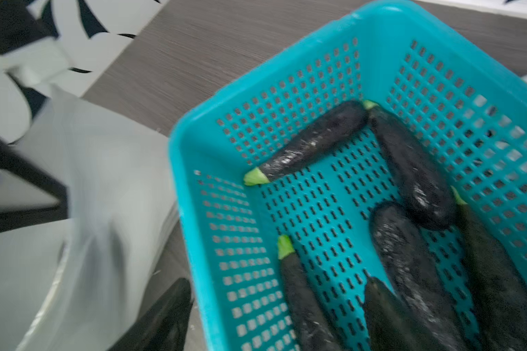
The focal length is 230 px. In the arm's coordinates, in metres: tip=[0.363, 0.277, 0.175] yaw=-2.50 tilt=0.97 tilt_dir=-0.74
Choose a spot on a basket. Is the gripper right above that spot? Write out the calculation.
Basket: pixel (187, 234)
Spot straight below the gripper: (325, 287)
Error right in the image ≈ -0.091 m
Error up in the image ≈ 0.033 m
Image right, in the arm's axes = (cos(yaw), sin(yaw)) = (cos(-2.50), sin(-2.50)) = (-0.801, -0.598)
Image up, in the arm's axes = (-sin(yaw), cos(yaw)) = (0.598, -0.801)
Move = error right · image right + error up · image up = -0.091 · (-0.801, -0.598) + 0.033 · (0.598, -0.801) = (0.093, 0.028) m
New position = tip + move = (0.363, 0.277) + (0.093, 0.028) = (0.456, 0.305) m
Distance to move = √(0.093² + 0.028²) = 0.097 m
Lined up (within 0.02 m)? 0.097 ≥ 0.02, so no
